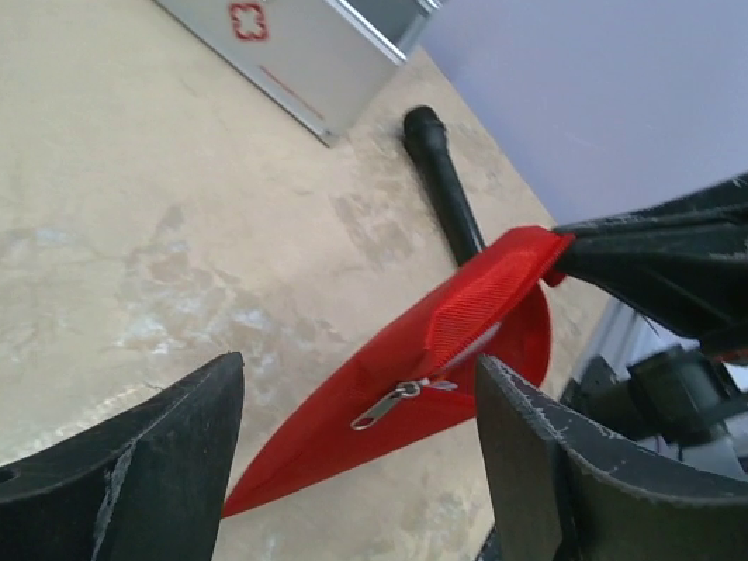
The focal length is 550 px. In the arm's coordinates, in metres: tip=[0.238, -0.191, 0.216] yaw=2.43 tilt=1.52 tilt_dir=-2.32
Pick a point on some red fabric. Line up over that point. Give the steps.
Red fabric: at (495, 290)
Spot straight below the gripper: (136, 526)
Gap right in the image ~ 0.048 m
Gap up in the image ~ 0.040 m
Image right, in the arm's axes = (cos(yaw), sin(yaw)) = (cos(2.43), sin(2.43)) = (-0.757, 0.653)
Image up, in the arm's axes = (-sin(yaw), cos(yaw)) = (-0.653, -0.757)
Move = gap right * image right + gap up * image up = 0.048 * (-0.757, 0.653) + 0.040 * (-0.653, -0.757) = (-0.062, 0.001) m
Target = tip + move = (0.238, -0.191) + (-0.062, 0.001) = (0.176, -0.190) m
Length of the move = sqrt((-0.062)**2 + 0.001**2) = 0.062 m
Already lined up (within 0.02 m)? 0.062 >= 0.02, so no
